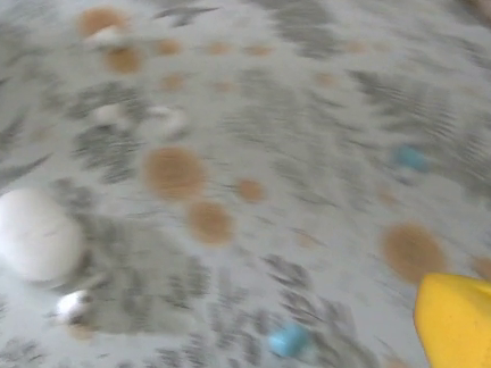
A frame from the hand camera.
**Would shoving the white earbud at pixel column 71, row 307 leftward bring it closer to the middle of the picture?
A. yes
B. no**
B

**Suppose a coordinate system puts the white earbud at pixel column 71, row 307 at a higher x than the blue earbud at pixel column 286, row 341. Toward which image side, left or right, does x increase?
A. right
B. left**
B

